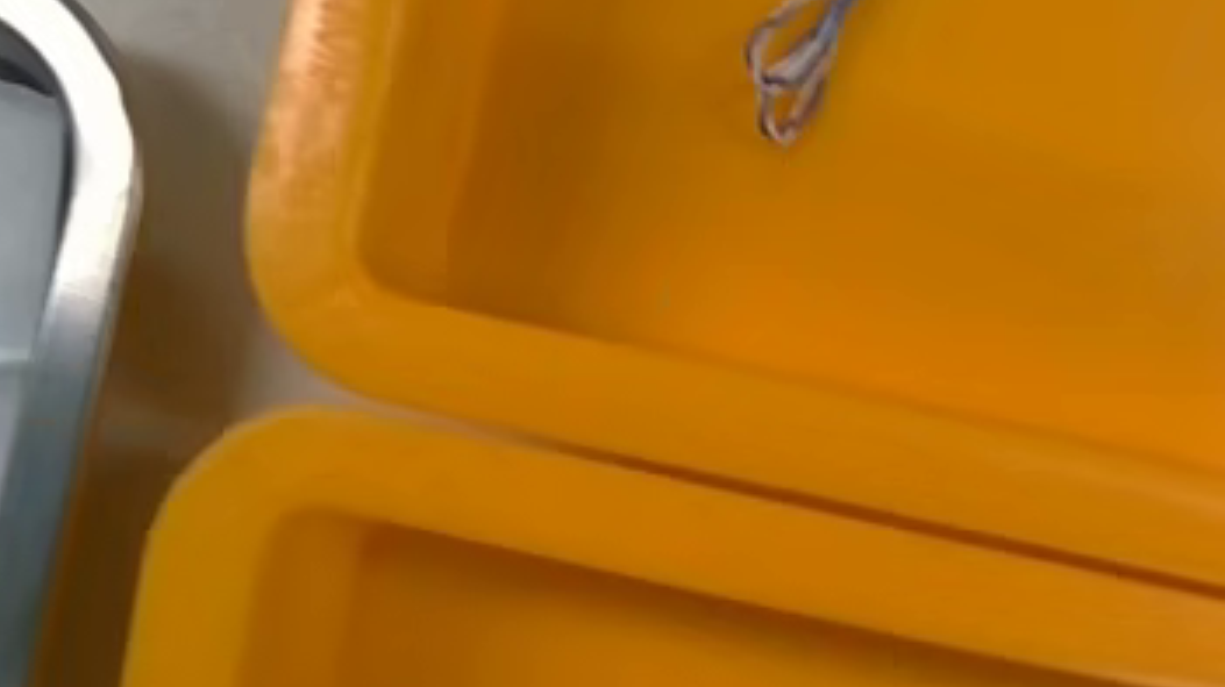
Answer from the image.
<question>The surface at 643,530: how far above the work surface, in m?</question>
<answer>0.068 metres.</answer>
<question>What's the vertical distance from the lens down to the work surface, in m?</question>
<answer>0.264 metres.</answer>
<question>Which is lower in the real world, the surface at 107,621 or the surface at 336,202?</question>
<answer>The surface at 107,621.</answer>
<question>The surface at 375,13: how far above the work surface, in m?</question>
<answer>0.068 metres.</answer>
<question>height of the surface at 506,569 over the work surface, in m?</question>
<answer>0.000 metres.</answer>
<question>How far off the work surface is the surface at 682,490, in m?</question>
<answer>0.068 metres.</answer>
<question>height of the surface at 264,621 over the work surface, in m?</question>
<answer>0.063 metres.</answer>
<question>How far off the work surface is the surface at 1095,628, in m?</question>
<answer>0.070 metres.</answer>
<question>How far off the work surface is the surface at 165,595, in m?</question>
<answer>0.067 metres.</answer>
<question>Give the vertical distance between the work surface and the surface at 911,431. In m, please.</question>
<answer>0.068 metres.</answer>
